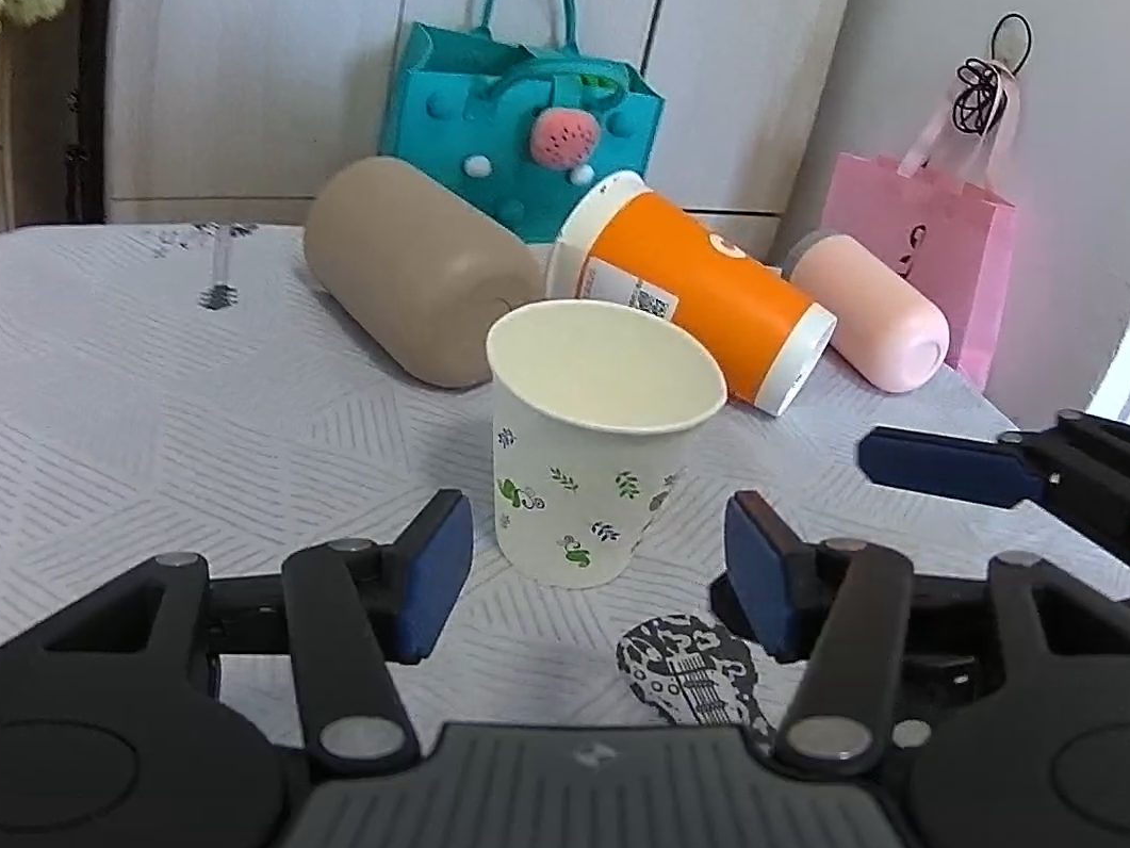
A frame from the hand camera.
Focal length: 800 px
To shift a zoomed-in viewing window from the pink bottle located at (871, 318) over to the tan bottle located at (416, 274), would the window move left or right? Answer: left
Of the two ends of the x-interval covering the tan bottle located at (416, 274) and the pink bottle located at (871, 318), which, right or left, is set by the tan bottle located at (416, 274)? Answer: left
